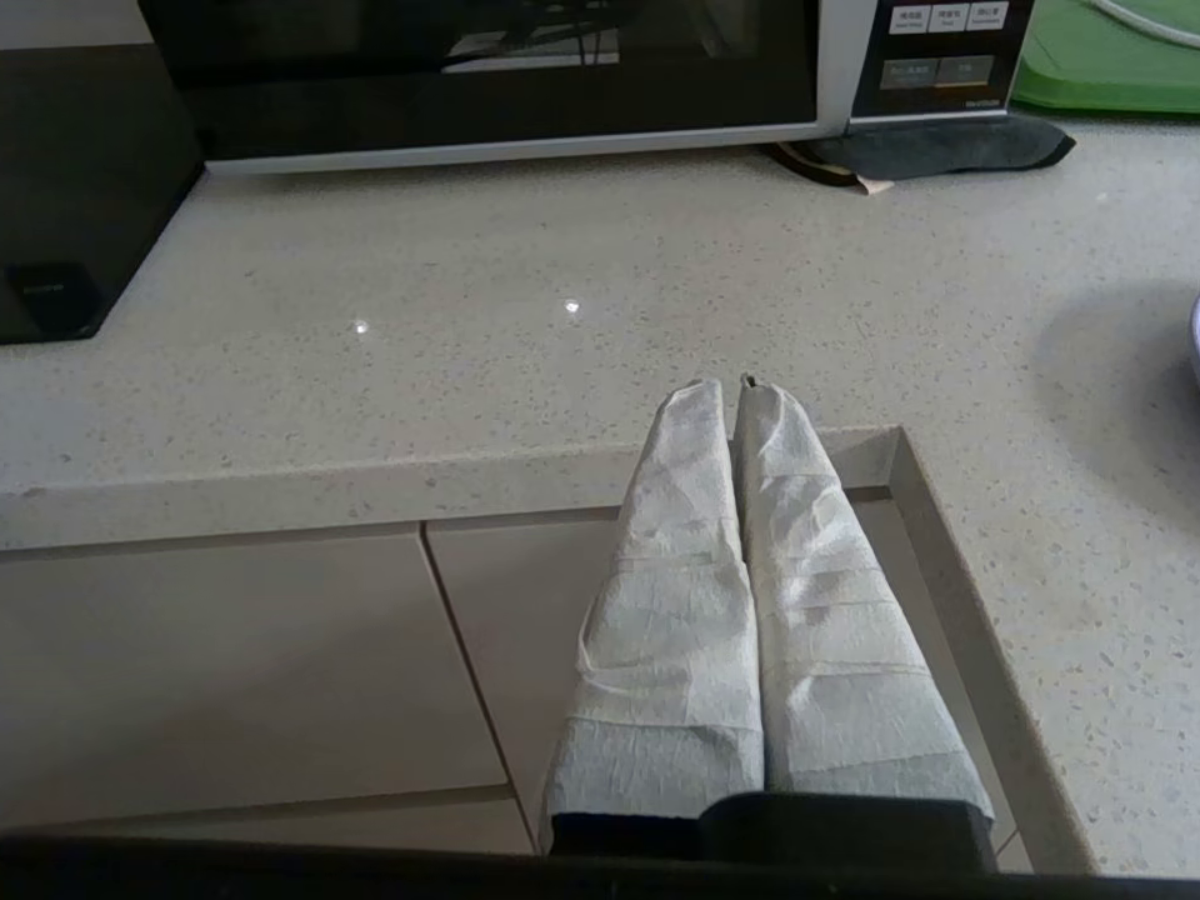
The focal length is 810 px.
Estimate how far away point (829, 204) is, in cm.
49.5
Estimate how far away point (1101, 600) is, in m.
0.29
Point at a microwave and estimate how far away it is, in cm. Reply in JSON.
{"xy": [324, 83], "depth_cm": 45.2}
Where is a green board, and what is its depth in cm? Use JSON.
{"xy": [1096, 66], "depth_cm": 59.7}
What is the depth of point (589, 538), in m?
0.36
